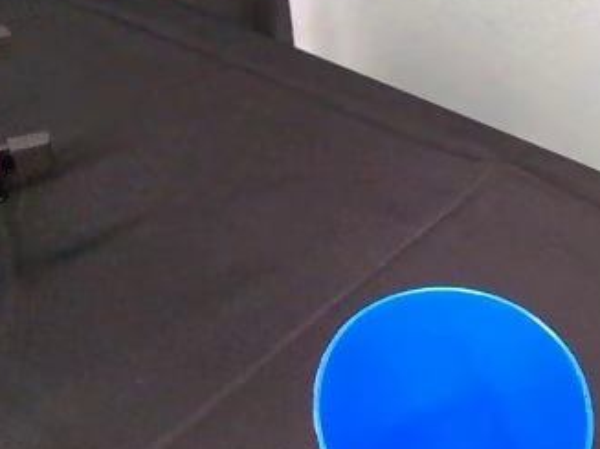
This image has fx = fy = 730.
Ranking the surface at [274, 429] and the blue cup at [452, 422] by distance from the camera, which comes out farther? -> surface at [274, 429]
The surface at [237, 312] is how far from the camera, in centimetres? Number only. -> 40.4
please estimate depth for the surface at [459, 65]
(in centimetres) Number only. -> 87.5
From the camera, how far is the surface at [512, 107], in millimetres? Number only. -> 841
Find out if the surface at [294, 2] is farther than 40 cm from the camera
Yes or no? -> yes
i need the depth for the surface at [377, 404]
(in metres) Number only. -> 0.177
